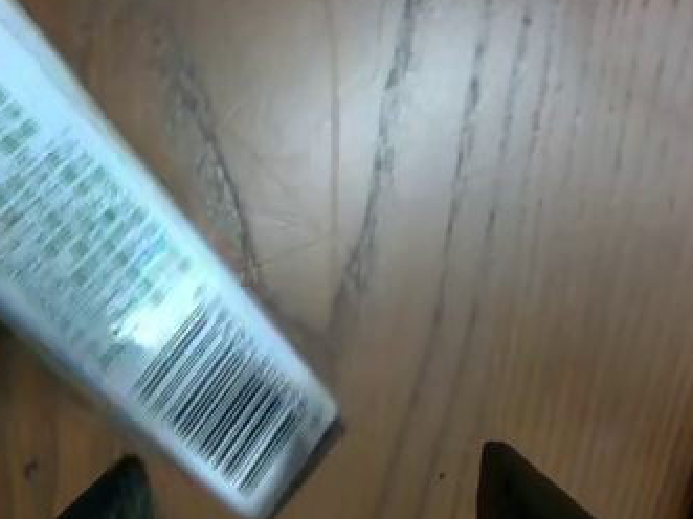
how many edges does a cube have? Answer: 12 edges
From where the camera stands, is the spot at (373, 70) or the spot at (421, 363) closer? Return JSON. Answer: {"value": "spot at (373, 70)"}
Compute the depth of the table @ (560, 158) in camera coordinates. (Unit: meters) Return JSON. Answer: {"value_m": 0.173}
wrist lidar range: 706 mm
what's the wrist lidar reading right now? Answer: The wrist lidar reads 706 mm.
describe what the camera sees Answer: A pale box with a barcode and blurry printed text lies at an angle on a brown wood-grain surface, with dark gripper tips at the bottom edge.
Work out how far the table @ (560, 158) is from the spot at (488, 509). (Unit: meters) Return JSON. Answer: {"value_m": 0.106}
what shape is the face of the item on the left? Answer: A long rectangle
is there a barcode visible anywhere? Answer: Yes, there is.
